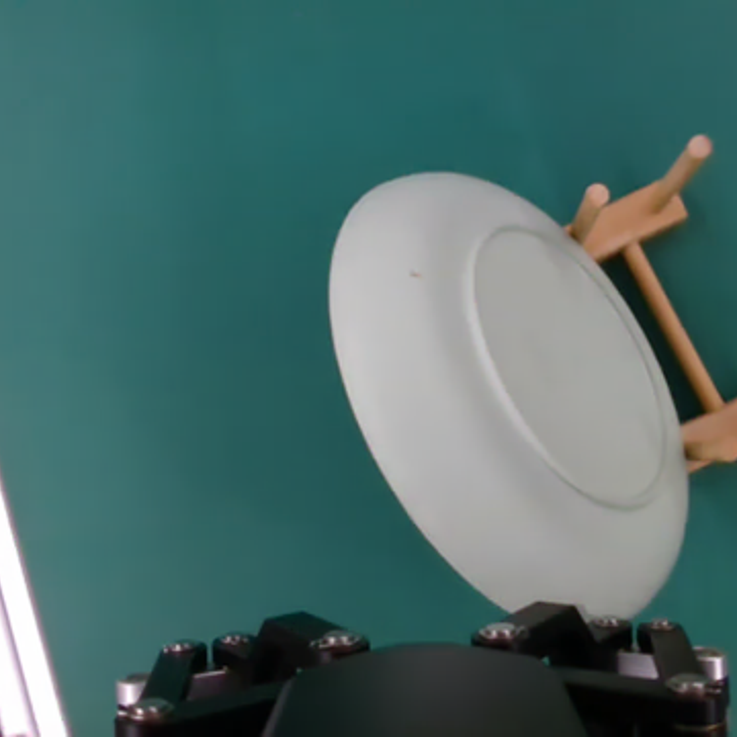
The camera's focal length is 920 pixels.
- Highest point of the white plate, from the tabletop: 0.169 meters
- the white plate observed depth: 0.314 meters
